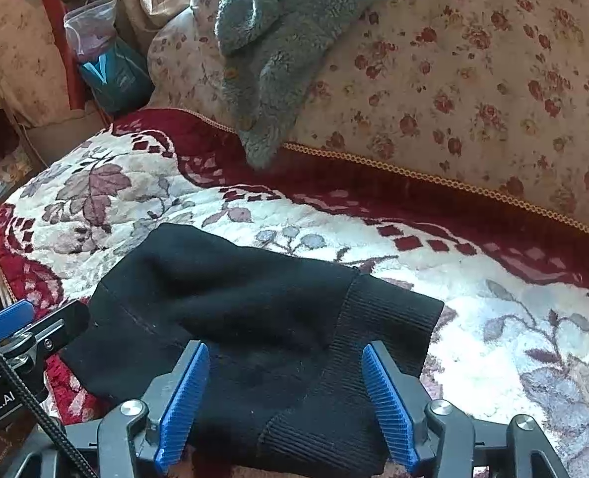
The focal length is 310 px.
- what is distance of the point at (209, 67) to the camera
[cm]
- around 58 centimeters
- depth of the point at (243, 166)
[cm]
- around 52 centimeters
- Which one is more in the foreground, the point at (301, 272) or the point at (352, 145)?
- the point at (301, 272)
